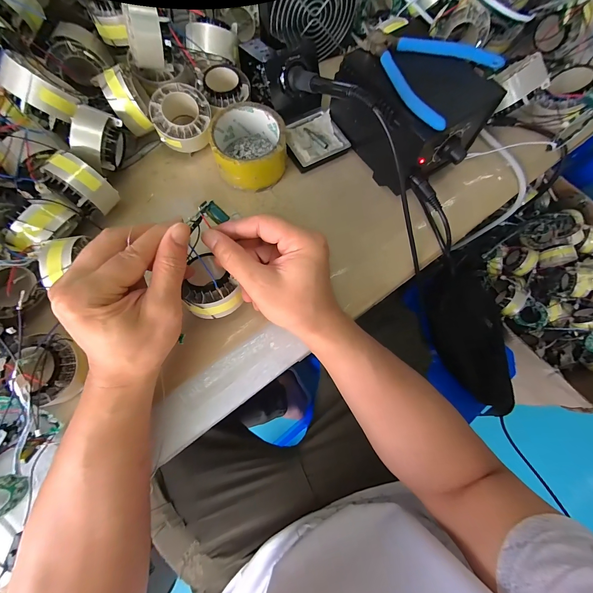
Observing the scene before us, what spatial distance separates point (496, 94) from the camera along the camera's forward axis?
0.930ft

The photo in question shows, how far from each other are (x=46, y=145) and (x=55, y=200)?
6.5 centimetres

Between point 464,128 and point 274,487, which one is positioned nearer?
point 464,128

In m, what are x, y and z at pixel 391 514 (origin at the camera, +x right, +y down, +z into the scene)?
(0.110, 0.253, 0.326)

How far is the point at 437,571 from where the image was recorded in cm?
24.9

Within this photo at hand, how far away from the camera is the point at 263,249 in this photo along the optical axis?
0.27 metres

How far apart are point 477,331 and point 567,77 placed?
0.38 m

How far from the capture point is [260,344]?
305 mm

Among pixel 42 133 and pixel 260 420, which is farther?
pixel 260 420

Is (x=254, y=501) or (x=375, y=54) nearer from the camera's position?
(x=375, y=54)

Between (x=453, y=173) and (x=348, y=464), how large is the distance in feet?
1.39

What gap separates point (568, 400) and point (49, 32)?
1.08 m

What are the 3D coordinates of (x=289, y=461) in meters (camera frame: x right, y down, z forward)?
(-0.011, 0.248, 0.425)

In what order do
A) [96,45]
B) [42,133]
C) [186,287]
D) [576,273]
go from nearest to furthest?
[186,287]
[42,133]
[96,45]
[576,273]

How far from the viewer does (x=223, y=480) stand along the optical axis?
41.8 centimetres

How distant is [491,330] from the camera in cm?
51.2

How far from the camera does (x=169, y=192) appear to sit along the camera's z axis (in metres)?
0.34

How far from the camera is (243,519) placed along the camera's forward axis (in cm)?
39.5

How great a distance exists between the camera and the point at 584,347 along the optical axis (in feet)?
2.21

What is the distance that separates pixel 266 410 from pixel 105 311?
0.63 meters

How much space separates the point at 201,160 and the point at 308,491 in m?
0.47

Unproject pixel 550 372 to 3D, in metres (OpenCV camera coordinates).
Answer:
(0.559, 0.167, 0.620)

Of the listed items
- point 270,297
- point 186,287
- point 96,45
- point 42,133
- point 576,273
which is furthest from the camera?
point 576,273
